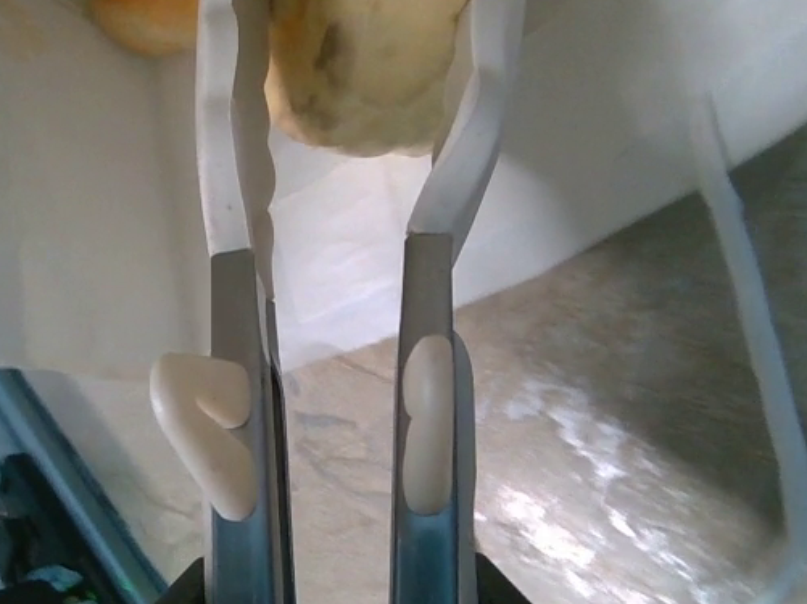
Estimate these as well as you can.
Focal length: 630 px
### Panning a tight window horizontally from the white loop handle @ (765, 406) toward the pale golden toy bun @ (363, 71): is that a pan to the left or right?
left

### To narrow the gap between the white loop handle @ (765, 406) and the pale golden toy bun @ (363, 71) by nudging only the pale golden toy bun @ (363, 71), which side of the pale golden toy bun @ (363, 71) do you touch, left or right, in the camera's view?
left

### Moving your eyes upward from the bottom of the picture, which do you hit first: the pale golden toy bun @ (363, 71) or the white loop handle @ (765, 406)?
the white loop handle

